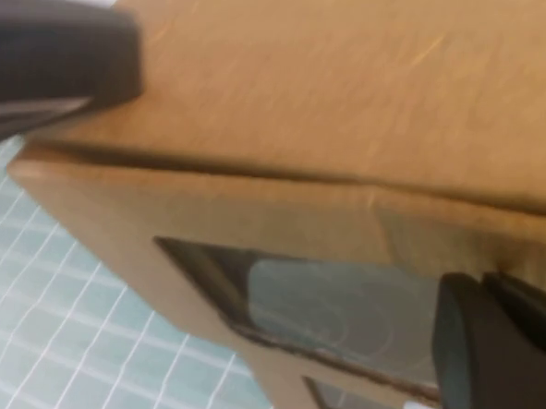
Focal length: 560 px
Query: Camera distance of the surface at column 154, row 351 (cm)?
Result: It's about 47.6cm away.
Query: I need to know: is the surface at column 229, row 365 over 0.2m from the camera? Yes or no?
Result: yes
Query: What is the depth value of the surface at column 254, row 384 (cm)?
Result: It's roughly 42.7cm from the lens.
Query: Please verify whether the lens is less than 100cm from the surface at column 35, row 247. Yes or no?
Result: yes
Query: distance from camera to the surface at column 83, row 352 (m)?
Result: Around 0.504m.
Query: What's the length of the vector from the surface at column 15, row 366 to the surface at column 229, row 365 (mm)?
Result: It's about 223mm.
